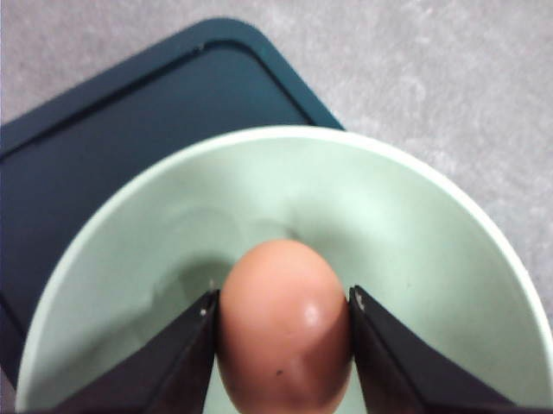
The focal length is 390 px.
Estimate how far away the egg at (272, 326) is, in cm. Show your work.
True span ≈ 3.6 cm
Edge pixels: (218, 326), (349, 326)
Span in pixels = 349 - 218 = 131 px
Depth = focal length * true span / span in pixels = 390 * 3.6 / 131 = 10.7 cm
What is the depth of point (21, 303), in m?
0.151
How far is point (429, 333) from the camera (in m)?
0.134
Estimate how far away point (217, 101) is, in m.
0.186
